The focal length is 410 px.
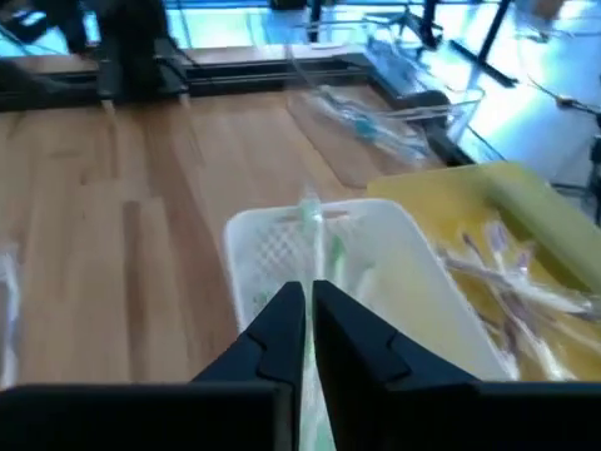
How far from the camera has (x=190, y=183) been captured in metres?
0.459

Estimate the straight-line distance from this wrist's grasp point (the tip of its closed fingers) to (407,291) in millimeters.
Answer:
241

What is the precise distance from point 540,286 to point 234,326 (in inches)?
10.29

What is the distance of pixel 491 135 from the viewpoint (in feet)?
7.534

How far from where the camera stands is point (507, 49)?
3.242 metres

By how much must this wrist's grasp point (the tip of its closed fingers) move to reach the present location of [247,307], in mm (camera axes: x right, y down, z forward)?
(-49, 51, 234)

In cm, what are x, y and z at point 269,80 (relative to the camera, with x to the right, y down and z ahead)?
(-4.9, -22.7, 63.5)

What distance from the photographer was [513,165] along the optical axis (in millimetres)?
450

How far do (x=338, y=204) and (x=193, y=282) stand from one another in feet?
0.486

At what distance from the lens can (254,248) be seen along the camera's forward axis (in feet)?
1.095

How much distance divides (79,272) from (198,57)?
0.456m

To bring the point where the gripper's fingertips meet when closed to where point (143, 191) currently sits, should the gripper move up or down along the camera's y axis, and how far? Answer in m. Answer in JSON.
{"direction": "up", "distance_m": 0.057}

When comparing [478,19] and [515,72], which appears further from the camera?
[478,19]

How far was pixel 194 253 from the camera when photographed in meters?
0.387

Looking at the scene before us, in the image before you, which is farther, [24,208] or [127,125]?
[127,125]

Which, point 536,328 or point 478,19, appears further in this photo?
point 478,19

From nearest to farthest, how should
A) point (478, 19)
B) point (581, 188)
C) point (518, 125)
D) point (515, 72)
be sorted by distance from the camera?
point (581, 188) → point (518, 125) → point (515, 72) → point (478, 19)

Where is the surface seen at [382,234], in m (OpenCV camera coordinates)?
(0.069, 0.008, 0.348)

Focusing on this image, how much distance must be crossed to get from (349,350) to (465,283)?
343 millimetres

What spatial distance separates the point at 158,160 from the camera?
0.482m

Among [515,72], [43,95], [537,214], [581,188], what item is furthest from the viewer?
[515,72]

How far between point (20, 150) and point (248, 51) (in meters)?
0.407

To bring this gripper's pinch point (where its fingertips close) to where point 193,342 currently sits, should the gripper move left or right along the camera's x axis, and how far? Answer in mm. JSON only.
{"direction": "left", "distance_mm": 90}

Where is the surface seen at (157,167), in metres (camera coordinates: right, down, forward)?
(-0.171, -0.069, 0.472)

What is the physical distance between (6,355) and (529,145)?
2.505 m

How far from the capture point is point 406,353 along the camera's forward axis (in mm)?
67

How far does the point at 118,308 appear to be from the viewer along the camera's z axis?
13.09 inches
